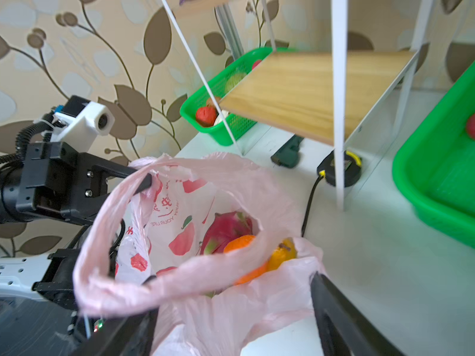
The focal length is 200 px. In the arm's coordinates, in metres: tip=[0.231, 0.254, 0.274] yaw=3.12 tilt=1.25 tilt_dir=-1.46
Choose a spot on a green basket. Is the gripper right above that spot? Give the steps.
Green basket: pixel (453, 173)
Spot straight below the gripper: (307, 344)
Gap right in the picture ~ 0.282 m
Gap up in the picture ~ 0.190 m
Picture right, in the arm's axes = (cos(yaw), sin(yaw)) = (cos(3.12), sin(3.12)) = (-1.000, 0.022)
Picture up, in the arm's axes = (-sin(yaw), cos(yaw)) = (-0.022, -1.000)
Move = gap right * picture right + gap up * picture up = 0.282 * (-1.000, 0.022) + 0.190 * (-0.022, -1.000) = (-0.286, -0.184) m
Goal = tip + move = (0.231, 0.254) + (-0.286, -0.184) = (-0.055, 0.070) m
Length of the move = sqrt((-0.286)**2 + (-0.184)**2) = 0.340 m
Lined up (within 0.02 m)? 0.340 >= 0.02, so no
